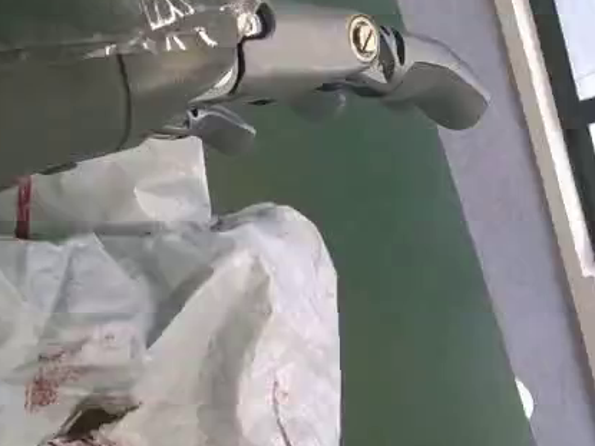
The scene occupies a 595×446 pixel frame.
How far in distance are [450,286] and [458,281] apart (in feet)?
0.043

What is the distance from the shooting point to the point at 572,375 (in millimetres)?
2267

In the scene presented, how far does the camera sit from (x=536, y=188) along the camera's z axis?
2.294 meters

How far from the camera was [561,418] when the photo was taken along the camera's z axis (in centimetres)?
214.8

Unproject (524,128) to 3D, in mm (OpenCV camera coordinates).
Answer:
(848, -352, 2291)

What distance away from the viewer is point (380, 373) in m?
0.493

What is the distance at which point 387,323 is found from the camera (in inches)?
20.08

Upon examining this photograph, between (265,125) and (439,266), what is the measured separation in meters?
0.237

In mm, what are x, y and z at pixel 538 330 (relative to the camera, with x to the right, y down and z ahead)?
(855, 382, 2121)

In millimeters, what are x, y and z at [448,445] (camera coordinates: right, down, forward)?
(138, 204, 545)

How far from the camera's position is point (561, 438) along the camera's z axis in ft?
6.969

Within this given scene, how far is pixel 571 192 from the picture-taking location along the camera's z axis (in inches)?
92.85

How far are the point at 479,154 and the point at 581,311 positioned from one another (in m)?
0.859

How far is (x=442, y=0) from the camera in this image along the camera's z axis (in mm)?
2008

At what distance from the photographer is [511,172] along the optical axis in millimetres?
2160

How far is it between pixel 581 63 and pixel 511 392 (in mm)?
2092
